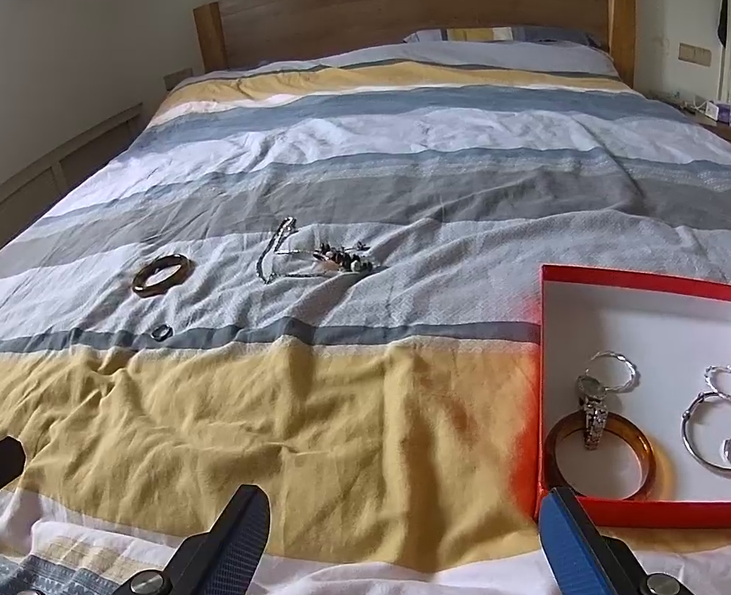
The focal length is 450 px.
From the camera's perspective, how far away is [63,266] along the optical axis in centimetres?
59.9

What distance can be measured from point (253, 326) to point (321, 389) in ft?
0.341

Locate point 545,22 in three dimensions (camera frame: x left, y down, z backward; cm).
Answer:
(-68.0, -115.5, -149.6)

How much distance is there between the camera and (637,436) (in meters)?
0.240

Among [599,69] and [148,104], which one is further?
[148,104]

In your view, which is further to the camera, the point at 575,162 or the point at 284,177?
the point at 284,177

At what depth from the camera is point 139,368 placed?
37.4cm

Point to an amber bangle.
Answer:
(610,457)

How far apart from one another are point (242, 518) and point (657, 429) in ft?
0.904

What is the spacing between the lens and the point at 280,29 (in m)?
1.706

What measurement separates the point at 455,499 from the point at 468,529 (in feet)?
0.067

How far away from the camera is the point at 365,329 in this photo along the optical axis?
1.219ft

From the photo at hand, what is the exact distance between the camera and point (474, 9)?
60.20 inches

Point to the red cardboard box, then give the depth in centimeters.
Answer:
[681, 510], 17.6 centimeters

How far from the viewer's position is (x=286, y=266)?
0.468m

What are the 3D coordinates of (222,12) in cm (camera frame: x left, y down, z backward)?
(66.0, -131.1, -168.5)

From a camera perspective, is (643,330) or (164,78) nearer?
(643,330)

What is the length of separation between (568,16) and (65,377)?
1971mm

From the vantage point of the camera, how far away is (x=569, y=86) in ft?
3.883

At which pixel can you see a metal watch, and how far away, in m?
(593, 412), 0.256 m
